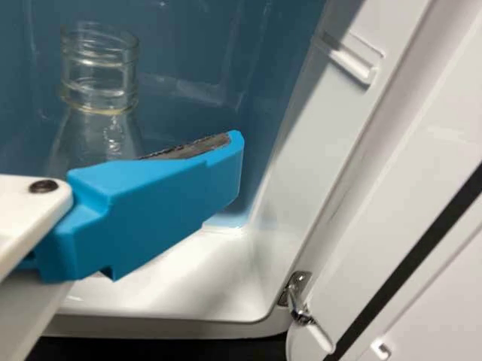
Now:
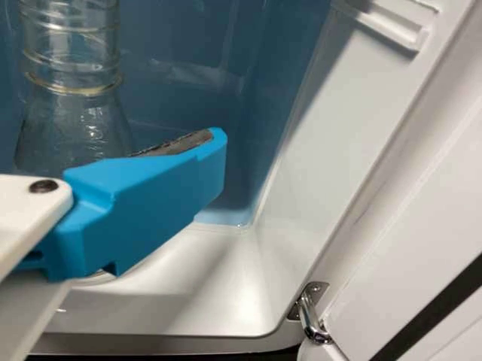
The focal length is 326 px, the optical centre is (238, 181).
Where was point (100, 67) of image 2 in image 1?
[122, 92]
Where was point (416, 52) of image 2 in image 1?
[369, 85]
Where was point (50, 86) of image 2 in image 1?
[81, 107]
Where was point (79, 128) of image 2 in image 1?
[101, 142]
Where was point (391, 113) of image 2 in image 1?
[352, 131]
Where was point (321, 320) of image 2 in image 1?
[305, 304]
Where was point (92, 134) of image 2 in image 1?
[111, 146]
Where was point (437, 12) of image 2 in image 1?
[382, 56]
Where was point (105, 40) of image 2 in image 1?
[126, 71]
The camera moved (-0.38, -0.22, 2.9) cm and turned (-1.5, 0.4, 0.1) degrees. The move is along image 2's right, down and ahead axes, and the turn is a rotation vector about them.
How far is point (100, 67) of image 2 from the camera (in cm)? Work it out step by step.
Same point in image 1: (122, 92)
Lens distortion: small
With the camera's turn undone = (122, 92) rotated by (1.5, -0.4, -0.1) degrees = (118, 83)
Disparity in x = 118 − 100 = 18 px
Pixels from centre = 118 − 238 = -120 px
Depth = (focal length × move right − pixels from centre × move ahead) / disparity = (326 × (-0.38) − (-120) × 2.9) / 18 = (-123.88 − (-348)) / 18 = 224.12 / 18 = 12.5 cm
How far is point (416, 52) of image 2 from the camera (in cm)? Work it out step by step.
Same point in image 1: (369, 85)
Lens distortion: small
With the camera's turn undone = (369, 85) rotated by (1.5, -0.4, -0.1) degrees = (367, 76)
Disparity in x = 367 − 416 = -49 px
Pixels from centre = 367 − 238 = 129 px
Depth = (focal length × move right − pixels from centre × move ahead) / disparity = (326 × (-0.38) − 129 × 2.9) / (-49) = (-123.88 − 374.1) / (-49) = -497.98 / (-49) = 10.2 cm
